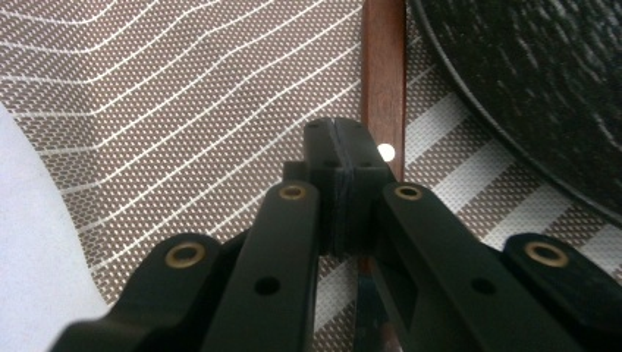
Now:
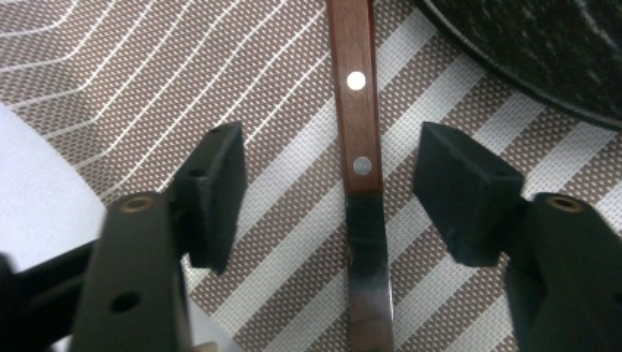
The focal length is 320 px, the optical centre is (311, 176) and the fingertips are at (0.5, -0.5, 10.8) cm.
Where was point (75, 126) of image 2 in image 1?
[75, 149]
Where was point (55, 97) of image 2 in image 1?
[63, 116]
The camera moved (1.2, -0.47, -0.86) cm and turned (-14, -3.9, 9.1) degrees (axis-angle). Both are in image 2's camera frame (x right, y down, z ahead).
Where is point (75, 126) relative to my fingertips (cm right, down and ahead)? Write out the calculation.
In image 1: (75, 149)
Lens distortion: small
Corrected for the turn = (75, 149) rotated by (14, 3.9, -9.1) degrees = (92, 107)
Disparity in y = 107 - 126 = -19 px
Pixels from centre = 107 - 176 = -69 px
Depth = (focal length * move down - pixels from centre * move ahead) / disparity = (320 * (-0.47) - (-69) * (-0.86)) / (-19) = (-150.4 - 59.34) / (-19) = -209.74 / (-19) = 11.0 cm
Right of the camera = (x - centre x) * depth / focal length = (75 - 311) * 11.0 / 320 = -8.1 cm
Down from the camera = (y - centre y) * depth / focal length = (126 - 176) * 11.0 / 320 = -1.7 cm
From the fingertips = (right, down, depth) - fingertips = (-8.1, -1.7, 11.0) - (0.5, -0.5, 10.8) = (-8.6, -1.2, 0.2) cm
Between the fingers? no
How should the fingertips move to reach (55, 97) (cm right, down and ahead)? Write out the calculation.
In image 1: (63, 116)
Lens distortion: small
Corrected for the turn = (63, 116) rotated by (14, 3.9, -9.1) degrees = (70, 76)
Disparity in y = 76 - 97 = -21 px
Pixels from centre = 76 - 176 = -100 px
Depth = (focal length * move down - pixels from centre * move ahead) / disparity = (320 * (-0.47) - (-100) * (-0.86)) / (-21) = (-150.4 - 86) / (-21) = -236.4 / (-21) = 11.3 cm
Right of the camera = (x - centre x) * depth / focal length = (55 - 311) * 11.3 / 320 = -9.0 cm
Down from the camera = (y - centre y) * depth / focal length = (97 - 176) * 11.3 / 320 = -2.8 cm
From the fingertips = (right, down, depth) - fingertips = (-9.0, -2.8, 11.3) - (0.5, -0.5, 10.8) = (-9.5, -2.3, 0.5) cm
Between the fingers? no
